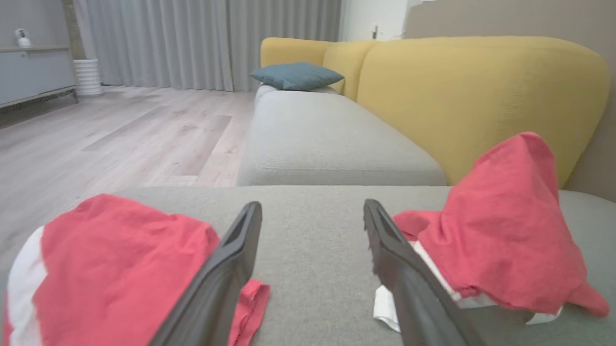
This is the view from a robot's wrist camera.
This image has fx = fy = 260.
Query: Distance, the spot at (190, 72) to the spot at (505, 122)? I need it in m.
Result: 3.668 m
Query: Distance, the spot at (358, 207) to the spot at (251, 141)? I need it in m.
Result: 0.483 m
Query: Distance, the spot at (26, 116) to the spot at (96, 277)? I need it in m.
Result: 2.729 m
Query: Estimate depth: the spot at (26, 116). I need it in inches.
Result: 77.2 in
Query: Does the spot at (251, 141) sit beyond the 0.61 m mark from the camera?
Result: yes
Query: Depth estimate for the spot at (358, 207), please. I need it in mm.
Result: 404 mm
